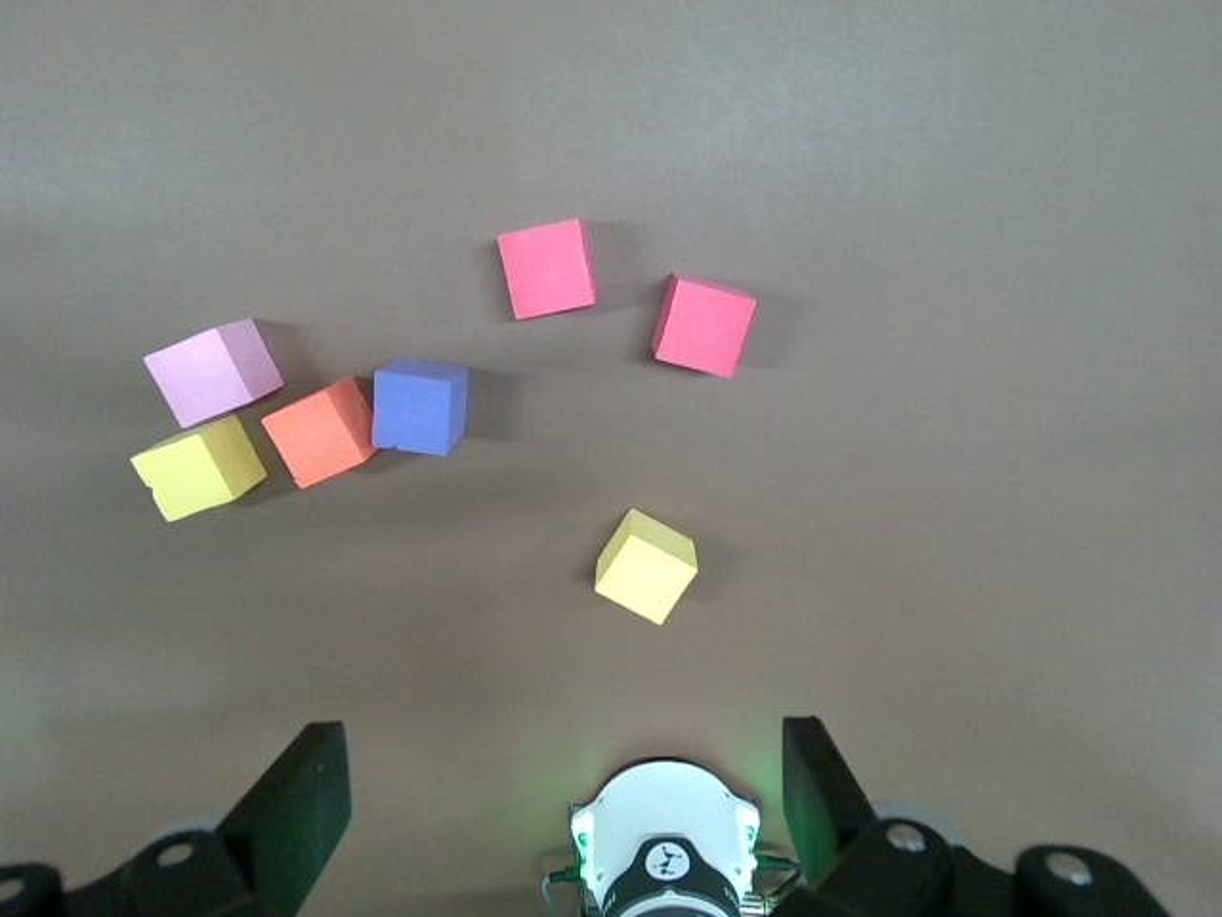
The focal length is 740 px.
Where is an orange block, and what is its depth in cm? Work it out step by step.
Location: (319, 434)
Edge pixels: (307, 397), (344, 471)
Size in the image = sqrt((344 - 307)**2 + (471 - 397)**2) = 83 px
Physical size ~ 6.2 cm
Distance from the camera = focal length * physical size / size in the image = 740 * 6.2 / 83 = 55.3 cm
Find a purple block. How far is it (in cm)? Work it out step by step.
Location: (218, 371)
Edge pixels: (163, 394), (266, 350)
Size in the image = sqrt((266 - 163)**2 + (394 - 350)**2) = 112 px
Physical size ~ 8.1 cm
Distance from the camera = focal length * physical size / size in the image = 740 * 8.1 / 112 = 53.5 cm
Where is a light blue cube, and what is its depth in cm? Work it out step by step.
Location: (417, 396)
Edge pixels: (375, 402), (466, 412)
Size in the image = sqrt((466 - 375)**2 + (412 - 402)**2) = 92 px
Physical size ~ 7.0 cm
Distance from the camera = focal length * physical size / size in the image = 740 * 7.0 / 92 = 56.3 cm
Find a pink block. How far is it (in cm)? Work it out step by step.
Location: (545, 258)
Edge pixels: (538, 226), (556, 312)
Size in the image = sqrt((556 - 538)**2 + (312 - 226)**2) = 88 px
Physical size ~ 6.0 cm
Distance from the camera = focal length * physical size / size in the image = 740 * 6.0 / 88 = 50.5 cm
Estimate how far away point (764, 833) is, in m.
0.75
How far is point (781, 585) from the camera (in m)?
0.66
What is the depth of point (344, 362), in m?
0.61
